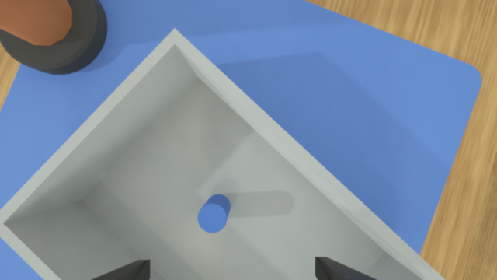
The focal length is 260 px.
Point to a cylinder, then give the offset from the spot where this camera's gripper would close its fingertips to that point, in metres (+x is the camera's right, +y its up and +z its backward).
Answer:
(214, 214), offset (-0.018, 0.005, -0.071)

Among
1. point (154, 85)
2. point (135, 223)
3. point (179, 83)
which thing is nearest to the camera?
point (154, 85)

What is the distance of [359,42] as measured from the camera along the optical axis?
24.6cm

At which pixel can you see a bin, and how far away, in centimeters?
(169, 173), 23.9 centimeters

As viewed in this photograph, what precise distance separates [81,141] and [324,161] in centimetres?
19.5

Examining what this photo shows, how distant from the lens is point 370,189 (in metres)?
0.242

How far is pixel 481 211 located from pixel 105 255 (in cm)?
146.1

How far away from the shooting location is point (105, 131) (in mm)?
178

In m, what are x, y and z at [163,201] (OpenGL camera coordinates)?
(-0.078, -0.056, -0.238)

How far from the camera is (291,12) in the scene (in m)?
0.247

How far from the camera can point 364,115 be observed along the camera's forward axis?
24.4 centimetres

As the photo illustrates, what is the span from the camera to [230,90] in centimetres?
16.5

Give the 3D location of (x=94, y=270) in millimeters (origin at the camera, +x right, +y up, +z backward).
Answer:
(-110, -93, -185)

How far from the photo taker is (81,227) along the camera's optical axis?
209mm

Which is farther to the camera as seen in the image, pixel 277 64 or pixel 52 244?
pixel 277 64

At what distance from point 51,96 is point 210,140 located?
156 mm

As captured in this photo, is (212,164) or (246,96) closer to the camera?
(246,96)

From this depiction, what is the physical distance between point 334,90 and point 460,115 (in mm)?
121

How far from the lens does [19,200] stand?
162 mm
